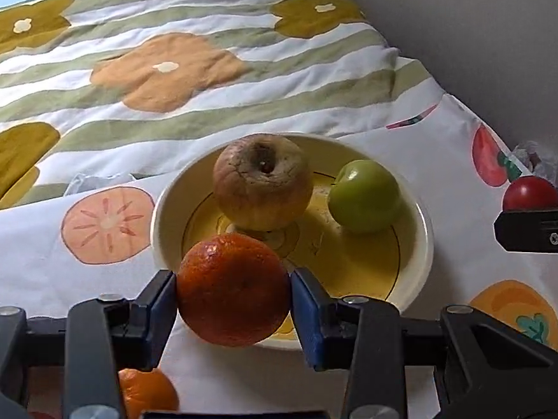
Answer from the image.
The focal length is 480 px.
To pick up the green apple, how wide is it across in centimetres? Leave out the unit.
5.5
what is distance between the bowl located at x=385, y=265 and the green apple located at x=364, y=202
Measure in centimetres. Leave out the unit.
5.0
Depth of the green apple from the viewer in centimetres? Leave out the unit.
33.3
